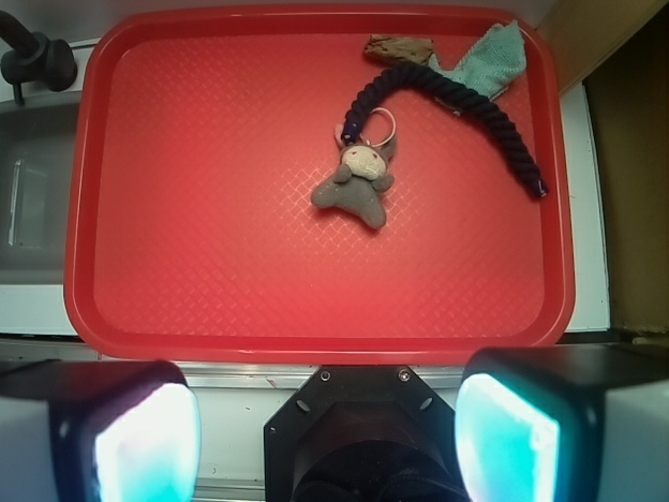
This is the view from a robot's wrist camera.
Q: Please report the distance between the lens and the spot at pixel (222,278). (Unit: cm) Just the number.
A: 28.5
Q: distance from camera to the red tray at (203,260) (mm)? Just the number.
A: 286
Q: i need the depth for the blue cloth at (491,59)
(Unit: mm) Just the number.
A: 297
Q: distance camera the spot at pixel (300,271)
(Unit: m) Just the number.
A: 0.288
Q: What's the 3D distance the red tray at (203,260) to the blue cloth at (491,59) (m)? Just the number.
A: 0.296
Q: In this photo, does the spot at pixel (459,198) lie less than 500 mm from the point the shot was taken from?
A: yes
